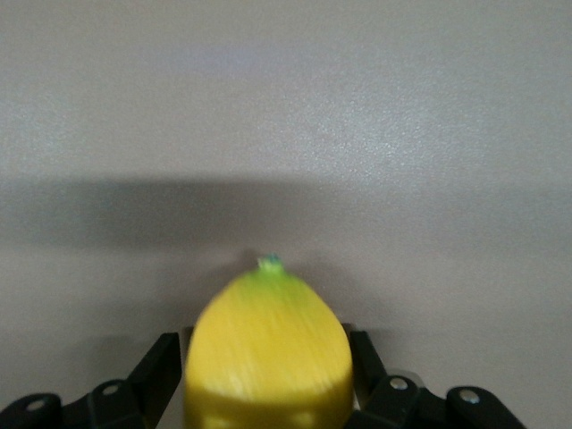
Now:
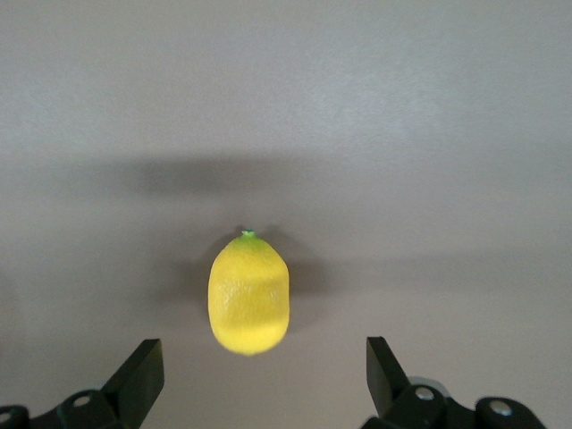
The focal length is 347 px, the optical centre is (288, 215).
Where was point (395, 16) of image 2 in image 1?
out of view
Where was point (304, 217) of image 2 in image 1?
[369, 236]
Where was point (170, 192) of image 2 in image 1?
[121, 175]
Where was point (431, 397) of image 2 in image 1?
on the gripper
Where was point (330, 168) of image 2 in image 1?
[423, 147]
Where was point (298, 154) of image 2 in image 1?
[368, 117]
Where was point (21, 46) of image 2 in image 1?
out of view
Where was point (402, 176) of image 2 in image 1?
[551, 169]
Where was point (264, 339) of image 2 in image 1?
out of view
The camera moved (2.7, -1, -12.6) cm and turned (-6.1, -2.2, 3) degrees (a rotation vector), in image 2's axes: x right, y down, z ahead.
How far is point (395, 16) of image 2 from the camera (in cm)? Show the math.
Same point in image 1: out of view, so can't triangulate
Depth by eye ≈ 23.9 cm
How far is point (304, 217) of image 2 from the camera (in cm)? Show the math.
Same point in image 1: (369, 236)
Lens distortion: small
Without the rotation = (369, 236) rotated by (6.1, 2.2, -3) degrees = (383, 194)
Shift in x = 383 - 304 = 79 px
Pixels from centre = 383 - 288 = 95 px
Depth = (focal length · move right - pixels from centre · move ahead) / shift = (347 · 2.7 - 95 · (-12.6)) / 79 = (936.9 - (-1197)) / 79 = 2133.9 / 79 = 27.0 cm
